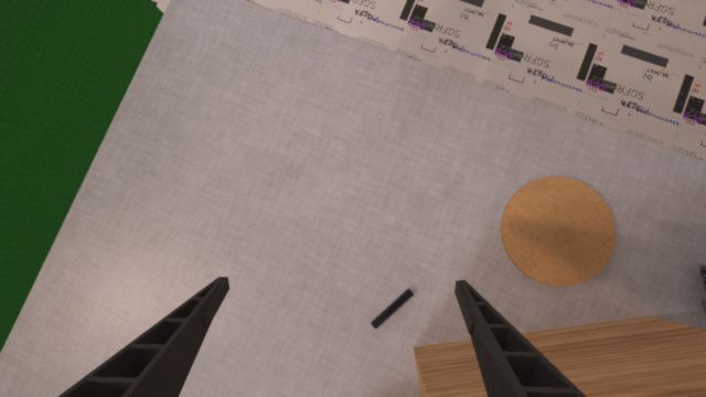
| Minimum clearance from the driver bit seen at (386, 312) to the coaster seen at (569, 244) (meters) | 0.090 |
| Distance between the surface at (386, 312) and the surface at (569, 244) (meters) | 0.169 |
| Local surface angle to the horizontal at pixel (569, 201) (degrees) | 0 |
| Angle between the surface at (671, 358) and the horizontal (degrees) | 90 |
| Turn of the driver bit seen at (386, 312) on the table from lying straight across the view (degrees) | 42 |
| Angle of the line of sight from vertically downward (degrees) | 9 |
